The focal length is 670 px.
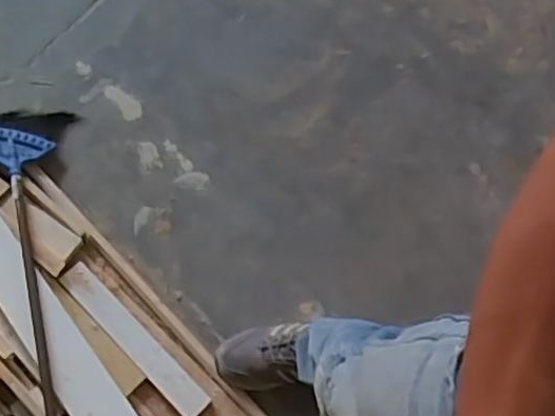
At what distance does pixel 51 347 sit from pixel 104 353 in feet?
0.322

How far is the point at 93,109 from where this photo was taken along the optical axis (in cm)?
144.0

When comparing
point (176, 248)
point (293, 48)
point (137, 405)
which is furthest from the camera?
point (293, 48)

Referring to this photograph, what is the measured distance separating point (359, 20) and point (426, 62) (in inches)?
7.20

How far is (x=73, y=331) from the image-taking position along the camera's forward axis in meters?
1.196

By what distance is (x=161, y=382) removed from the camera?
120.3cm

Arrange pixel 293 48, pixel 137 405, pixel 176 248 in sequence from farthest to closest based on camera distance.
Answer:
pixel 293 48, pixel 176 248, pixel 137 405

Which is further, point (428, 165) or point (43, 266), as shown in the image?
point (428, 165)

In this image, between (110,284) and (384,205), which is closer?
(110,284)

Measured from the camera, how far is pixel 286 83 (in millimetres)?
1511

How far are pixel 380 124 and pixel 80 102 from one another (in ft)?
2.160

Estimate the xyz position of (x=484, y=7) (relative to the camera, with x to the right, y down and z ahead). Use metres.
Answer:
(0.479, -0.466, 1.609)

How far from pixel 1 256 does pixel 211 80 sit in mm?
596

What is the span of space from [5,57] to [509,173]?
1133mm

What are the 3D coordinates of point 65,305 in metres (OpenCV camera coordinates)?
(-0.393, 0.182, 1.222)

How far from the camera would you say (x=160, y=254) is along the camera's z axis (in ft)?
4.357

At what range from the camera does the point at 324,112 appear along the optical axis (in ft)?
4.890

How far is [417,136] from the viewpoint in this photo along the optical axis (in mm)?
1479

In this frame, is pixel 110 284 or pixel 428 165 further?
pixel 428 165

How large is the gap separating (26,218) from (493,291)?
106.9cm

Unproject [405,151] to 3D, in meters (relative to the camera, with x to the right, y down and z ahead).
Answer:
(0.271, -0.121, 1.467)

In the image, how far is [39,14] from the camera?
1520mm

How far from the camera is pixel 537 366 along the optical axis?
0.382m
